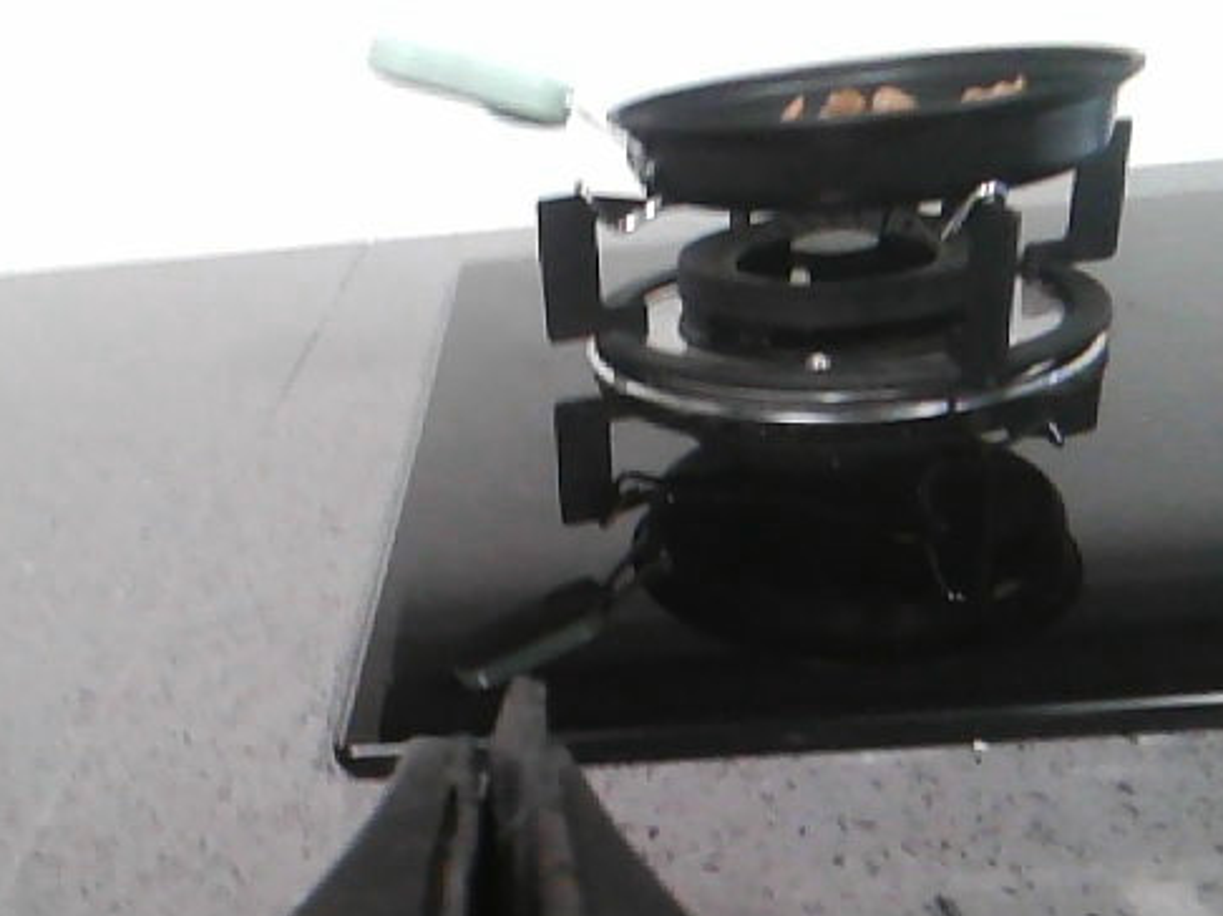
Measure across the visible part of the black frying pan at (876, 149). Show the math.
Physical span ≈ 13.8 cm
Edge pixels: (631, 152), (1112, 110)
Span in the image = √((1112 − 631)² + (152 − 110)²) = 483 px
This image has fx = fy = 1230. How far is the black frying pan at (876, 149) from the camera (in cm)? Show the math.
Distance = focal length × physical span ÷ span in the image = 1230 × 13.8 ÷ 483 = 35.1 cm
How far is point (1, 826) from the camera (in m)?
0.251
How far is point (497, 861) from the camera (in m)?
0.111
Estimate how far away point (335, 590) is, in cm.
32.8
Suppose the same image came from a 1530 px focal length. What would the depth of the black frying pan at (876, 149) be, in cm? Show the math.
Distance = focal length × physical span ÷ span in the image = 1530 × 13.8 ÷ 483 = 43.7 cm
